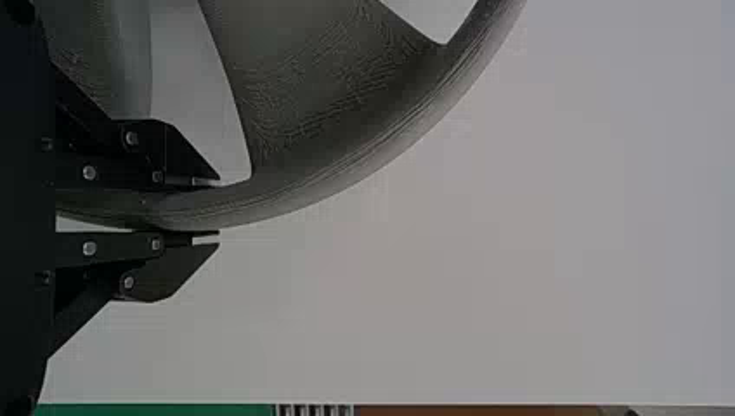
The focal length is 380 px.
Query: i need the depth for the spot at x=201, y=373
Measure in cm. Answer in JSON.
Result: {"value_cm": 26.6}
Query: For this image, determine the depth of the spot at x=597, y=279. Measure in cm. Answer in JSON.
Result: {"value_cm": 25.9}
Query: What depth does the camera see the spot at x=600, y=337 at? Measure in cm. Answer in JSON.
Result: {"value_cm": 26.5}
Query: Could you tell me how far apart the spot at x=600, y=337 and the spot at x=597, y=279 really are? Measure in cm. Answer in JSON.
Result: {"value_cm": 4.3}
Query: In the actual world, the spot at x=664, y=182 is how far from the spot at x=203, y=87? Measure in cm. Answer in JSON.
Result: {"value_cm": 30.9}
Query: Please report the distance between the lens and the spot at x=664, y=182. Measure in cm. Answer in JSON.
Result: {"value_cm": 24.9}
